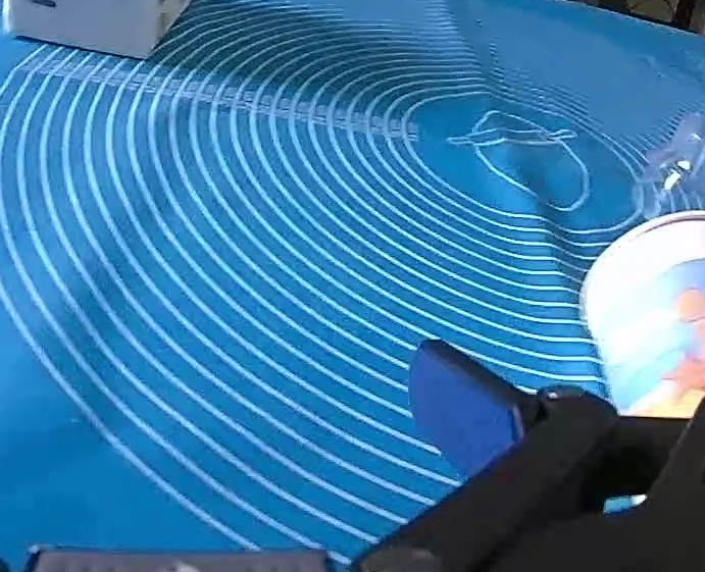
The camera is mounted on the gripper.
Operator: the depth at the blue mat at x=232, y=211, in mm? Digits only.
Robot: 291
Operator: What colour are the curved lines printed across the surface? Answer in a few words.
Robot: White or pale blue
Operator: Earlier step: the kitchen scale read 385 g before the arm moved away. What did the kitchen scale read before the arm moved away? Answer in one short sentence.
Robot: The kitchen scale read 385 g.
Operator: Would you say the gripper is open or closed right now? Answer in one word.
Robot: Open
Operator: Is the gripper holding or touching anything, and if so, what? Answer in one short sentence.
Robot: The gripper doesn't appear to be holding anything.
